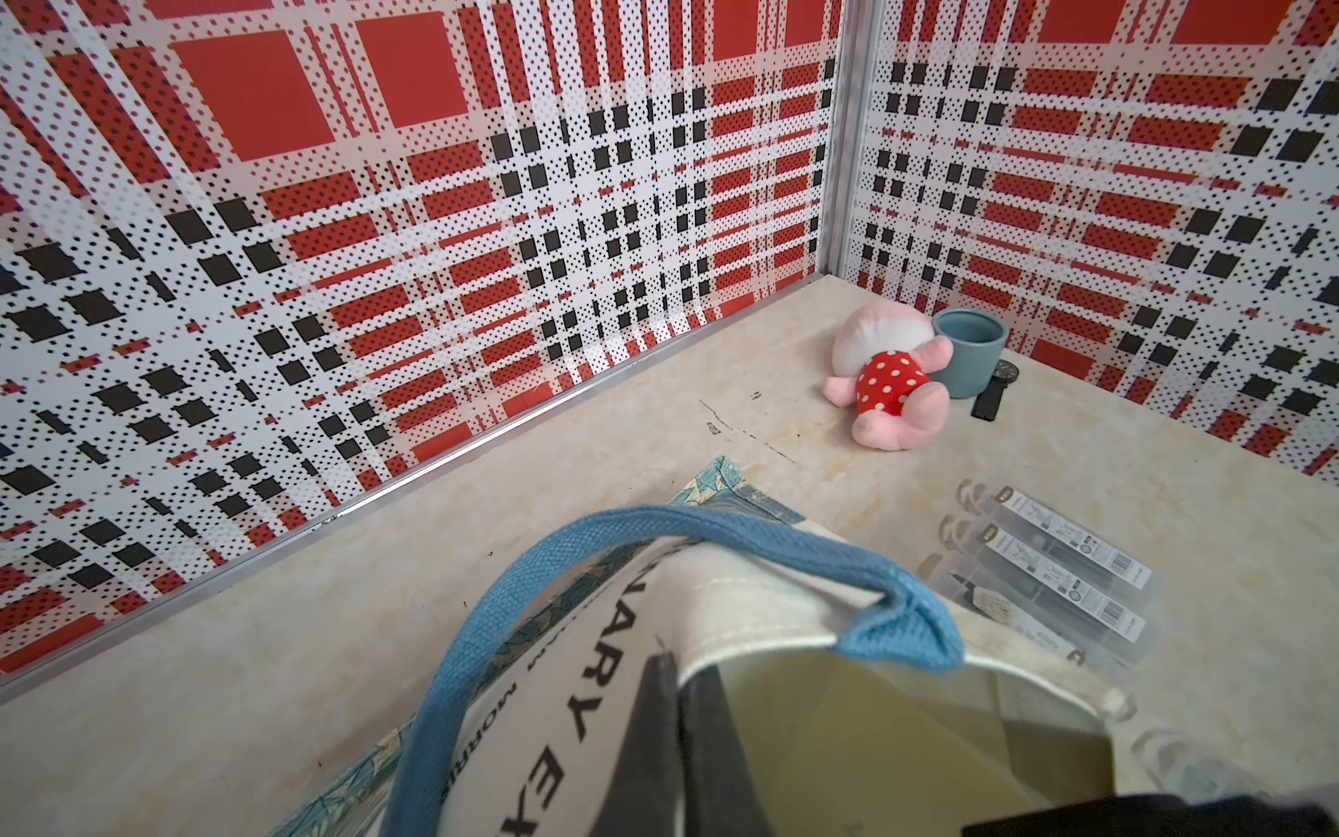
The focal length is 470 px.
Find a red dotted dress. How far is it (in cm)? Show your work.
Pixel: (890, 376)
Endpoints: (865, 411), (910, 356)
Apparent span = √((910 - 865)² + (411 - 356)²) = 71 px
Physical span ≈ 7.1 cm
Distance from the camera = focal length × physical span / apparent span = 470 × 7.1 / 71 = 47.0 cm
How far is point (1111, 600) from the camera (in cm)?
36.2
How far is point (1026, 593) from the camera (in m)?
0.377
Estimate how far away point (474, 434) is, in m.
0.612
